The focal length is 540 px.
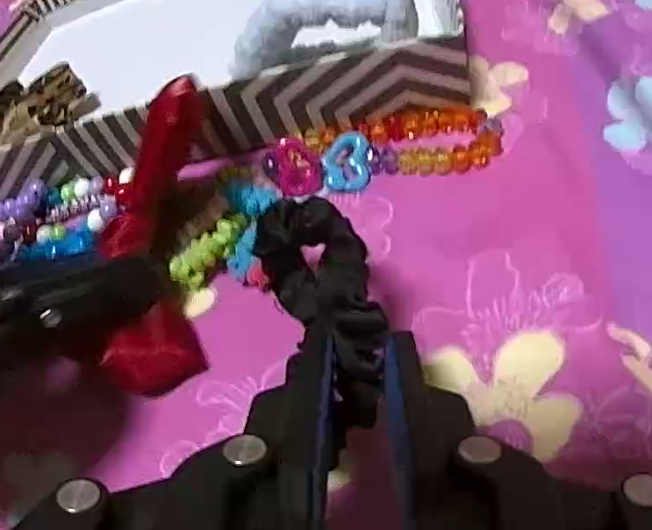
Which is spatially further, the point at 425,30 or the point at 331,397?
the point at 425,30

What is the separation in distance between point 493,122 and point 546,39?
0.211 feet

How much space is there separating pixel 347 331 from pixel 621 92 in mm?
148

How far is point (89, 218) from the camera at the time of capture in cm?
20.3

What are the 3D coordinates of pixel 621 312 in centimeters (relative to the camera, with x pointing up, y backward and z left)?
(-1.6, -13.8, -8.4)

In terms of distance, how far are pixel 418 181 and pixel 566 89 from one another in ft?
0.251

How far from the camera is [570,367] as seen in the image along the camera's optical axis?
0.134 m

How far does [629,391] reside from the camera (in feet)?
0.408

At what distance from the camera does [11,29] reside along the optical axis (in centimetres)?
35.3

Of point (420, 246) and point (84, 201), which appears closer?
point (420, 246)

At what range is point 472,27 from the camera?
233mm

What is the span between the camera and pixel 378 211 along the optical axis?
18.6 centimetres

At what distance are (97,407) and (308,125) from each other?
133 millimetres

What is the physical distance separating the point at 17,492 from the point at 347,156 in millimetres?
178

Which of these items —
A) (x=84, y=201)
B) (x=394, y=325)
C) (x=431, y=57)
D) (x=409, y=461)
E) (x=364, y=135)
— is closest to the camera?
(x=409, y=461)

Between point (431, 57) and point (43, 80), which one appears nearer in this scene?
point (431, 57)

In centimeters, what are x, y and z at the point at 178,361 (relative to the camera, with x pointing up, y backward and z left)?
(-3.1, -16.3, 4.6)

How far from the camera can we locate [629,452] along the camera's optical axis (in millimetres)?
116

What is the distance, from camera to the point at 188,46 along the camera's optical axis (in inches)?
11.59

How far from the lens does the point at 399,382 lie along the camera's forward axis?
0.103m

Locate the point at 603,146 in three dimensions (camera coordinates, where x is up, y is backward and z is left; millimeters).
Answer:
(41, -173, -101)

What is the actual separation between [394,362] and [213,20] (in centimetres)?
27.3

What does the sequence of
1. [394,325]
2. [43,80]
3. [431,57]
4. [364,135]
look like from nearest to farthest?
1. [394,325]
2. [431,57]
3. [364,135]
4. [43,80]
